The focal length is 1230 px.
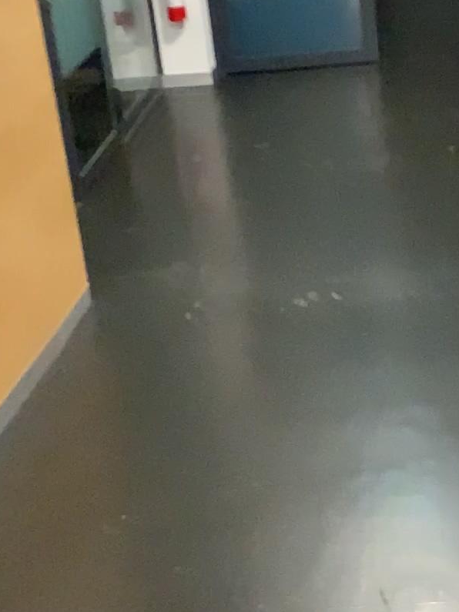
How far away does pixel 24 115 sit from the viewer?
394 centimetres

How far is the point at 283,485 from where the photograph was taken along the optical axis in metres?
3.06

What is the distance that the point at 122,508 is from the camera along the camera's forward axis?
307 cm

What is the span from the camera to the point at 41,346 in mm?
4004

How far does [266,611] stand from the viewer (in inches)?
101

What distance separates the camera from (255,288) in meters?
4.38

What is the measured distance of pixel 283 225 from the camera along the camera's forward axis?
499 cm

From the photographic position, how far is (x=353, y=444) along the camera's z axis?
126 inches
